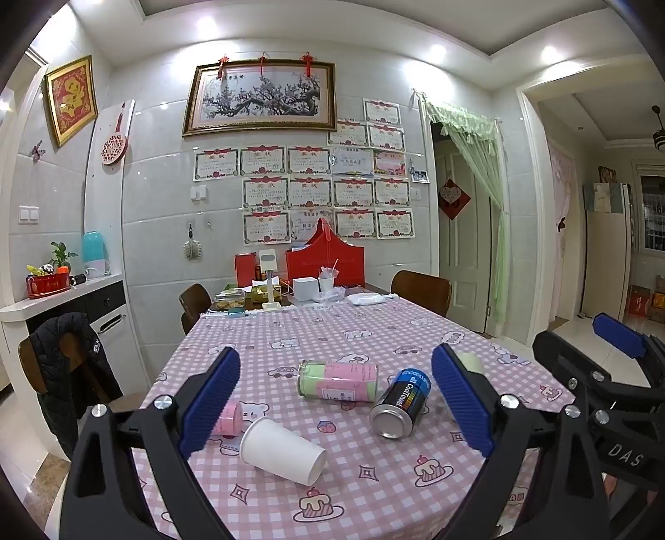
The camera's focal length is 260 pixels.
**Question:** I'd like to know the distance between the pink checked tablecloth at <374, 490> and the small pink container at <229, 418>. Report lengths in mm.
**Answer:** Just about 215 mm.

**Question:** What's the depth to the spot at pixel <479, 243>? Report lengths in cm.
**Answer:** I'd estimate 214.7 cm.

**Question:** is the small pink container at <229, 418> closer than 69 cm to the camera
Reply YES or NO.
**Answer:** YES.

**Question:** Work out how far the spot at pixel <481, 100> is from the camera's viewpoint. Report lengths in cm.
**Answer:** The camera is 168.0 cm from the spot at pixel <481, 100>.

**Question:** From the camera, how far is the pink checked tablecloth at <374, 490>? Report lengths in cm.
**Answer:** 21.8 cm, roughly.

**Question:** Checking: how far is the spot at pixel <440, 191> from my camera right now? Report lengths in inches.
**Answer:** It's roughly 93.2 in from the lens.

